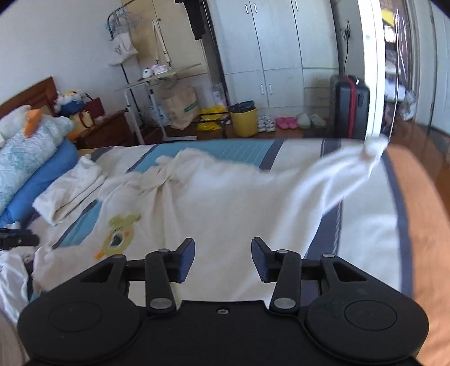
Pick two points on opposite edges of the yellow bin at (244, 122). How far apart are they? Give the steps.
Real size ≈ 19.7 cm
Opposite edges: (233, 125), (257, 121)
Size in pixels = √((257 - 233)² + (125 - 121)²) = 24 px
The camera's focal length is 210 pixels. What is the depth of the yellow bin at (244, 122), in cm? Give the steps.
Depth = focal length · real size / size in pixels = 210 · 19.7 / 24 = 172.4 cm
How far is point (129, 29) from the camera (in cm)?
138.5
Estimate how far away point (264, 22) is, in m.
1.243
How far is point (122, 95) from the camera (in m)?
1.705
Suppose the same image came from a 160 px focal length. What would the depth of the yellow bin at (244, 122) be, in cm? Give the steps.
Depth = focal length · real size / size in pixels = 160 · 19.7 / 24 = 131.3 cm
